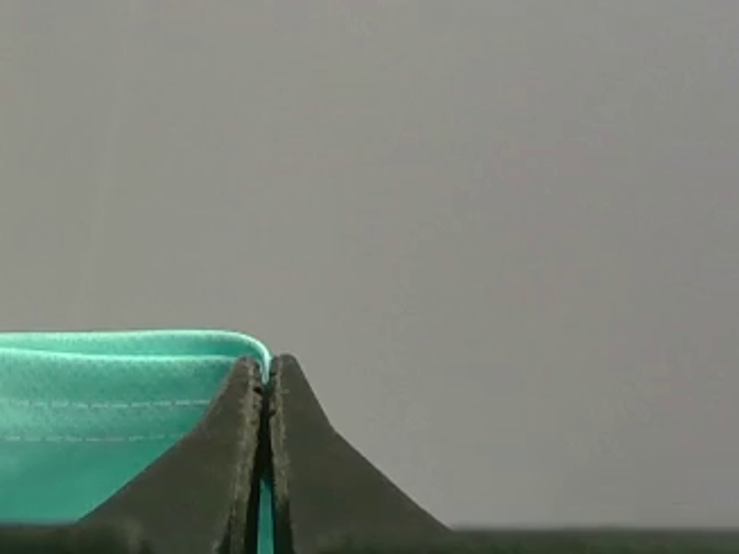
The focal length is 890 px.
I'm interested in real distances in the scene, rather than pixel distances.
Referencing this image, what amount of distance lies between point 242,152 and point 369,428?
25.9 cm

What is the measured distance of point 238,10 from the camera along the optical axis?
66.5cm

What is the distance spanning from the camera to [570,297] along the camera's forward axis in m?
0.662

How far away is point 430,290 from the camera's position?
701 mm

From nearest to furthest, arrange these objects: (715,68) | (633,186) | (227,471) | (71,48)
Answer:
1. (227,471)
2. (715,68)
3. (633,186)
4. (71,48)

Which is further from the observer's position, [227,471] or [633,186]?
[633,186]

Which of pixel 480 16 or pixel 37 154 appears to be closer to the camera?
pixel 480 16

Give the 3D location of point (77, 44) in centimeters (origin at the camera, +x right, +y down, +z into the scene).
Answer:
(-24.7, -19.7, 72.7)

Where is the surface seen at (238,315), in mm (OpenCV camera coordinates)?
(-116, 34, 775)

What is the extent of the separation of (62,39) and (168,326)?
0.891ft

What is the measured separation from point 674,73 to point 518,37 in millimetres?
101

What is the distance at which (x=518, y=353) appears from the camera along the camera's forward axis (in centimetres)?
69.5

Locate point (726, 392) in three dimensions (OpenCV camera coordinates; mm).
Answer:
(248, 81, 650)

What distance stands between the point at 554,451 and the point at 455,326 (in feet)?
0.412

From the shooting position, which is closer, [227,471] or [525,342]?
[227,471]

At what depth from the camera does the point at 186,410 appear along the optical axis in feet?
0.577

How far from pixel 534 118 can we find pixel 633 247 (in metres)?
0.112

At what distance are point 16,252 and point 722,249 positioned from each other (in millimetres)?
623

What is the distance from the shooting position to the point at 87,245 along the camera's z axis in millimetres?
808

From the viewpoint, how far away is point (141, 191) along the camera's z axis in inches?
29.97

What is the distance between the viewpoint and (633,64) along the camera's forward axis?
1.919 ft

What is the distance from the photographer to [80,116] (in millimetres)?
754

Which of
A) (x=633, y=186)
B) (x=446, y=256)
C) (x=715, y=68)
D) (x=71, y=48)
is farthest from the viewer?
(x=71, y=48)
